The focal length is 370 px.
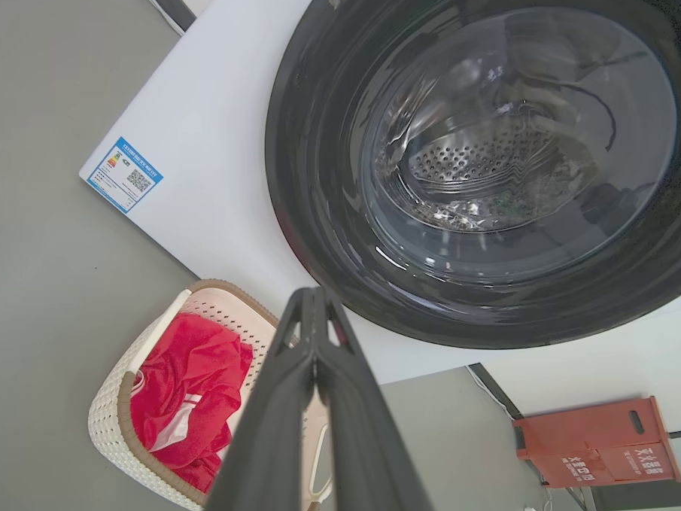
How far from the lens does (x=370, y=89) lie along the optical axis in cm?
39.5

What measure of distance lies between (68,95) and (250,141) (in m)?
0.417

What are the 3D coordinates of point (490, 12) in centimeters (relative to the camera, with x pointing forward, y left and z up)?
(33.0, -13.1, 21.2)

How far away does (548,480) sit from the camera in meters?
1.726

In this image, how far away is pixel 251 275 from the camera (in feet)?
1.974

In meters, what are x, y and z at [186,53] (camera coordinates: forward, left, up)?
(0.418, 0.177, 0.232)

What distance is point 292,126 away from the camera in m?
0.411

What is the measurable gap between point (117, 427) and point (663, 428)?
187.3cm

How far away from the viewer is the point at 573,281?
47.9 cm

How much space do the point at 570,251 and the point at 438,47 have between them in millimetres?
300

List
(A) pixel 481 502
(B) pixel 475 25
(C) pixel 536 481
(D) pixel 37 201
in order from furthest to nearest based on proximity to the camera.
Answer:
(C) pixel 536 481
(A) pixel 481 502
(D) pixel 37 201
(B) pixel 475 25

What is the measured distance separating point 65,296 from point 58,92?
37.4 centimetres

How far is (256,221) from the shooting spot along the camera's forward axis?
53.4 cm

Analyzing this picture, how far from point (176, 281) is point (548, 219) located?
0.574 meters

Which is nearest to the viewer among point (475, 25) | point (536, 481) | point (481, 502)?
point (475, 25)

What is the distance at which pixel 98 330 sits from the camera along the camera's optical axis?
0.487 meters

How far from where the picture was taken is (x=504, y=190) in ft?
1.597

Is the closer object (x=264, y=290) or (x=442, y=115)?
(x=442, y=115)

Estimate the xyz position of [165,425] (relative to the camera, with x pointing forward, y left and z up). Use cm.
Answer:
(43.0, 21.6, -20.9)

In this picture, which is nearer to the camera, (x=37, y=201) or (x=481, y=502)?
(x=37, y=201)

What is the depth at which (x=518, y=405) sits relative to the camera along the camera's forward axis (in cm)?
170.1

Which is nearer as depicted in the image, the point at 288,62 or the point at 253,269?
the point at 288,62

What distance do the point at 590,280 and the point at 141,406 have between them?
1.874 feet
